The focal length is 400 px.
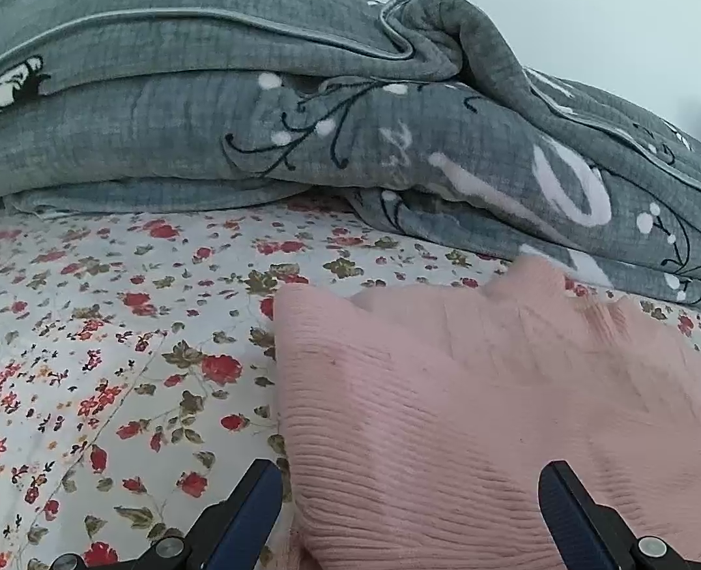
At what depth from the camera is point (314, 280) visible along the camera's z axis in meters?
0.27

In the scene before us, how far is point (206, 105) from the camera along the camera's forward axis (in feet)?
0.93

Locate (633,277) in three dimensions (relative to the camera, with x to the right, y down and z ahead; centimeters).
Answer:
(27.2, -1.9, 32.1)

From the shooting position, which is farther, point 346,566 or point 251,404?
point 251,404

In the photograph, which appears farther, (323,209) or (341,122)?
(323,209)

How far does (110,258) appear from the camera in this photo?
0.863 ft

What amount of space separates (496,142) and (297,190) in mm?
185

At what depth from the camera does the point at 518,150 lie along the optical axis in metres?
0.29

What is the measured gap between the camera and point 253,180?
0.34 metres

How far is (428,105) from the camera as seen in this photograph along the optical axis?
29.2cm

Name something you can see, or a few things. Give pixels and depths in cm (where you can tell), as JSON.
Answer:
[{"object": "floral bedsheet", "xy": [59, 364]}, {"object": "pink knitted sweater", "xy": [483, 416], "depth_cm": 14.8}, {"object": "bunched grey quilt", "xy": [287, 122], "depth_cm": 29.8}]

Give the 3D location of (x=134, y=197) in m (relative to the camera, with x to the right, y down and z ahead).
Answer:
(-0.201, -0.088, 0.330)

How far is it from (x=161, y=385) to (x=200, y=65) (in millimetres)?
245

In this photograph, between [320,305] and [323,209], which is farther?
[323,209]

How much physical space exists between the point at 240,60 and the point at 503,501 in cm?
33.2

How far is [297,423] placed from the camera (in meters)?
0.13

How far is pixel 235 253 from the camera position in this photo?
0.940 ft

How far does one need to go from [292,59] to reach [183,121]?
0.320 feet
